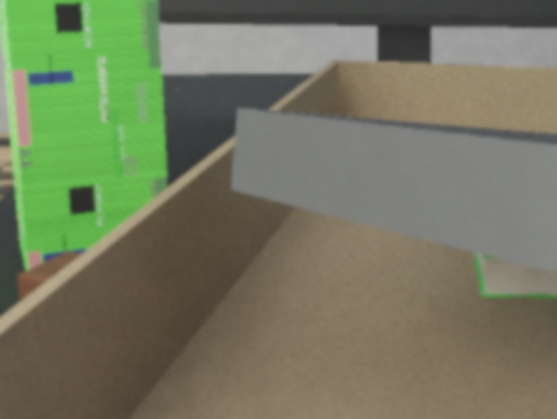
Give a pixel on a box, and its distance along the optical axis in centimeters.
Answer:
[81, 81], 47.4 centimeters

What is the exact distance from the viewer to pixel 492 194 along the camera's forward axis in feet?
0.81

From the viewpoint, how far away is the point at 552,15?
88.8cm

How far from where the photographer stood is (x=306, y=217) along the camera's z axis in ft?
1.92

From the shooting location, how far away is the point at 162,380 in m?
0.40
